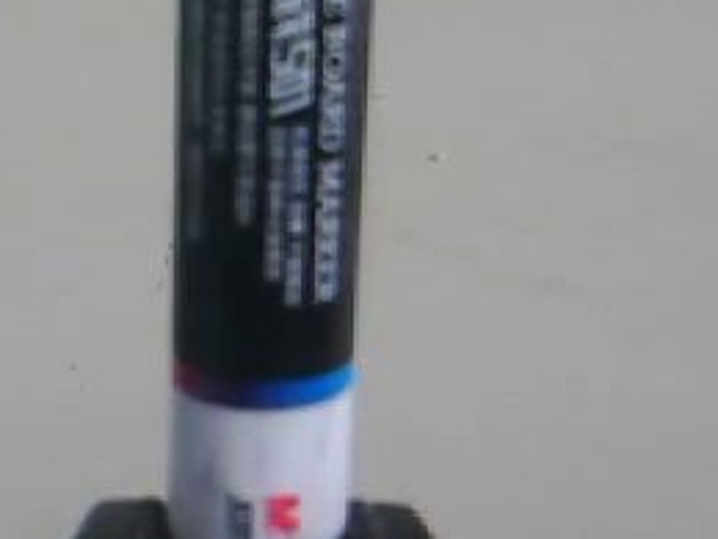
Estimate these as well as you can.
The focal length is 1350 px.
Operator: Depth reading at pixel (x=56, y=313)?
A. 45 cm B. 31 cm C. 66 cm
Robot: B. 31 cm
Operator: How far from the camera would you say pixel (x=324, y=432) is?
A. 5 cm B. 19 cm C. 10 cm D. 38 cm
Robot: C. 10 cm
Operator: Between pixel (x=343, y=87) and pixel (x=56, y=313), how far is it?
A. 73 cm B. 41 cm C. 23 cm D. 13 cm
Robot: C. 23 cm
Operator: How much is the distance from pixel (x=122, y=346) to pixel (x=537, y=236)?
A. 29 cm B. 10 cm C. 50 cm D. 17 cm
Robot: B. 10 cm
Operator: Quick one: depth of pixel (x=537, y=236)?
A. 13 cm B. 28 cm
Robot: B. 28 cm
